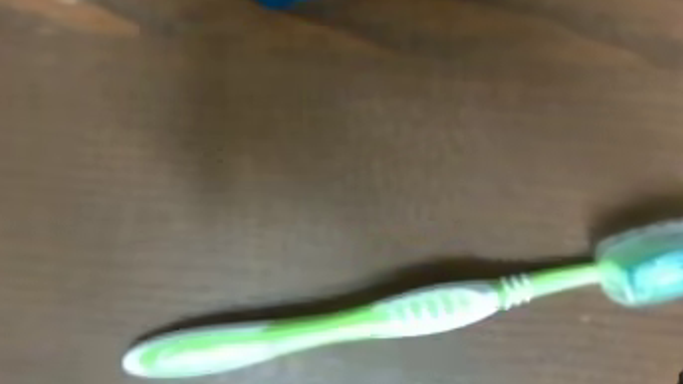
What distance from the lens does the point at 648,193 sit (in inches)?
8.30

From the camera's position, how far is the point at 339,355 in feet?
0.693

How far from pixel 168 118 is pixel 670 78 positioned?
16.3cm

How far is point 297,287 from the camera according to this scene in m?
0.210

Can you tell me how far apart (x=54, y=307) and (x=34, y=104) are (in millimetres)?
66

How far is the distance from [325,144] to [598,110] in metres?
0.089

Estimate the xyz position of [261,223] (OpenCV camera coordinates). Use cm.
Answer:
(-2.6, 1.0, 20.9)

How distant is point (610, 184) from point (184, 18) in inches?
5.81

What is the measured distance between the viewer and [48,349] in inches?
8.26

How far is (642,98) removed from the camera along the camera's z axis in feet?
0.687

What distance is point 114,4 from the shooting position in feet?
0.673

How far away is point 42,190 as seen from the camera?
0.208m

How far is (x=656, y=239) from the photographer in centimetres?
19.5

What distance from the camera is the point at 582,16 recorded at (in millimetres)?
208

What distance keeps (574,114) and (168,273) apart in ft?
0.464

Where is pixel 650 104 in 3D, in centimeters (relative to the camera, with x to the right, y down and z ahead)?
(10.0, -2.9, 21.0)

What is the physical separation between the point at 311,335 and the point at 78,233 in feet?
0.269

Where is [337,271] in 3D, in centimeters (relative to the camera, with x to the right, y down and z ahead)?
(-0.1, 2.6, 21.0)
